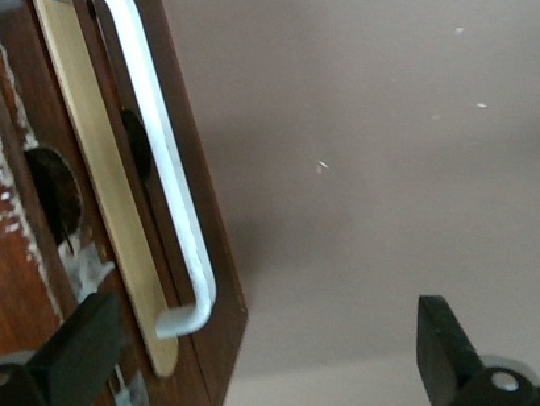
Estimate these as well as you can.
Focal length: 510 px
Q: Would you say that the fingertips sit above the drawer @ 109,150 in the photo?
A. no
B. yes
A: A
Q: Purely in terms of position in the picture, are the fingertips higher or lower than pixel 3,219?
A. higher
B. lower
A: B
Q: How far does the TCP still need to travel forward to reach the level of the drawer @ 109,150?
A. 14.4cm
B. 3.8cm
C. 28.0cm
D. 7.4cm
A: D
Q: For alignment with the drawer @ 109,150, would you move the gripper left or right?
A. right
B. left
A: B
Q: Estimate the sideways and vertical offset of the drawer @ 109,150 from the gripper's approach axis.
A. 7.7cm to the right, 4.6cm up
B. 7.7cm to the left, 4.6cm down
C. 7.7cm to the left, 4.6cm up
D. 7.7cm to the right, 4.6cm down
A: C
